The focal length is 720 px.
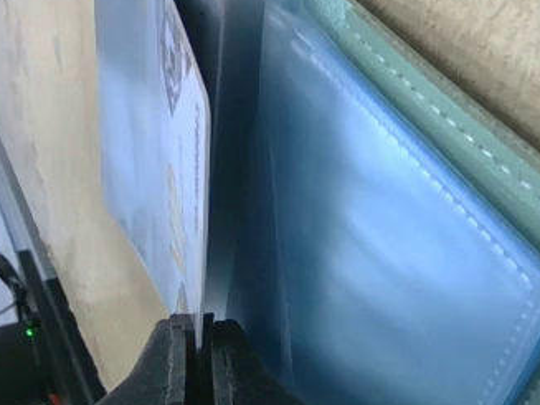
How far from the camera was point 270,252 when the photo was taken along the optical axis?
143 mm

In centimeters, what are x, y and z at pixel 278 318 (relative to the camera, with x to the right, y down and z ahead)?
(0.1, 2.3, 14.5)

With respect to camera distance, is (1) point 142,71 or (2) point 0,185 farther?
(2) point 0,185

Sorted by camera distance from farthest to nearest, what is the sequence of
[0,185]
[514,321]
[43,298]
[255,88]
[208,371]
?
1. [0,185]
2. [43,298]
3. [255,88]
4. [208,371]
5. [514,321]

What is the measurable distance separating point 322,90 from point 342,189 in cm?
1.6

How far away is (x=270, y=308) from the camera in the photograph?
0.147m

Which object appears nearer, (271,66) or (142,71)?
(271,66)

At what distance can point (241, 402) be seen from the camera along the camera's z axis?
0.097m

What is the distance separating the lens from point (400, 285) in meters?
0.106

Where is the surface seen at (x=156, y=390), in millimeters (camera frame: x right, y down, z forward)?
(-16, 26, 100)

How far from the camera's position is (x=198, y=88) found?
0.413ft

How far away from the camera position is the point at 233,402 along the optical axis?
9.6 centimetres

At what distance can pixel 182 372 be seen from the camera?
0.359 ft

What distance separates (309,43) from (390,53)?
0.060 ft

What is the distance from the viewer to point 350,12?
10.7cm

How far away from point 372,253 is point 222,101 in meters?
0.042

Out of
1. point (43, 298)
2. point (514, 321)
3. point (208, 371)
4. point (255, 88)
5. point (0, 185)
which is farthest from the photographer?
point (0, 185)

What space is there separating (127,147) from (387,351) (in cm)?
8.6

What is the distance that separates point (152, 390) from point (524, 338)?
49 mm

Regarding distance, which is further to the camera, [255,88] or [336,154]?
[255,88]

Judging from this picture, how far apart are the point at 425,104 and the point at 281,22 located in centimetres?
3.6

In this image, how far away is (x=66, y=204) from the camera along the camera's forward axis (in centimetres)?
38.3

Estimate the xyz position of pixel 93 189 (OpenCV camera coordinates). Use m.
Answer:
(-0.079, -0.006, 0.314)
